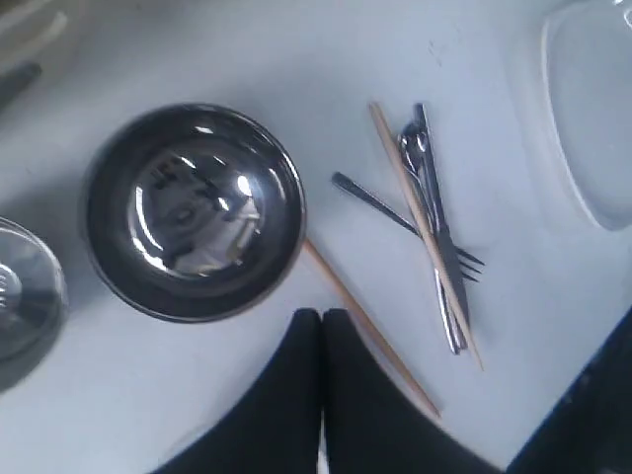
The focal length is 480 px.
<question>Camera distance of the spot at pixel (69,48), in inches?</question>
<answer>11.9 in</answer>
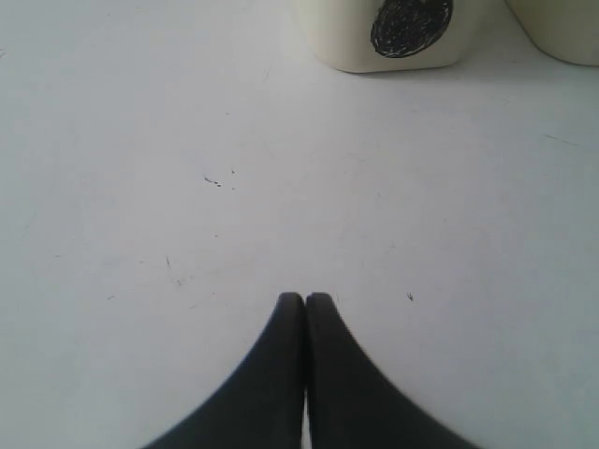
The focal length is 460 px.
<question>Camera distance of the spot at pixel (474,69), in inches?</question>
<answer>16.9 in</answer>
